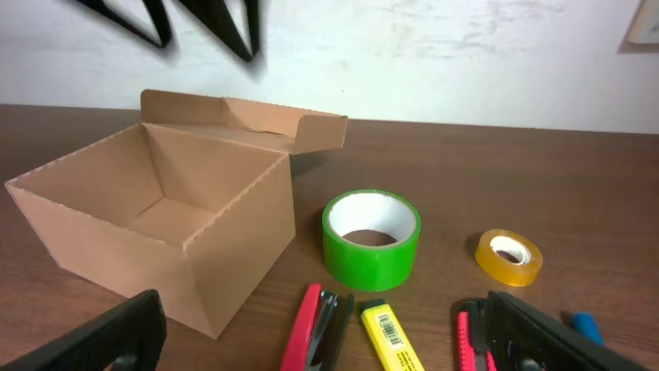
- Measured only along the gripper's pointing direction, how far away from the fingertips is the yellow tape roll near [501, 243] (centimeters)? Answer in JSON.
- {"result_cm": 20.1}
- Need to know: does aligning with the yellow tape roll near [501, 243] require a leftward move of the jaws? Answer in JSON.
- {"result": false}
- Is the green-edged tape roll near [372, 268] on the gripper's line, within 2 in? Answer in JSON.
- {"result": false}
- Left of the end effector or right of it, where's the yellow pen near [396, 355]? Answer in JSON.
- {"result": "right"}
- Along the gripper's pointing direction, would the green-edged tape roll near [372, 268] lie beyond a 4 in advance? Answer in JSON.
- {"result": true}
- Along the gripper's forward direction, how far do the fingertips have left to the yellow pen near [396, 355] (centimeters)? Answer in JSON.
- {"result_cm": 9.0}
